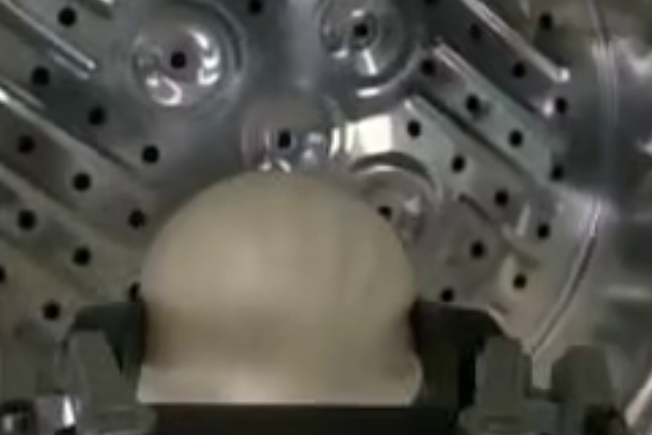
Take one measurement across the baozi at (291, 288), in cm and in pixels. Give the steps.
Physical size ≈ 7.1 cm
Edges: (139, 288), (414, 288)
Size in the image = 414 - 139 = 275 px
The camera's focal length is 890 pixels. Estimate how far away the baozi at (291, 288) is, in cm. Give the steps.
Depth = focal length × physical size / size in the image = 890 × 7.1 / 275 = 23.0 cm
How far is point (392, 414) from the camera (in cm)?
16.6
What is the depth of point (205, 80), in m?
0.329
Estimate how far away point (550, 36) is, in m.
0.361
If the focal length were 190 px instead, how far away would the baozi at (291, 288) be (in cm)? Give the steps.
Depth = focal length × physical size / size in the image = 190 × 7.1 / 275 = 4.9 cm
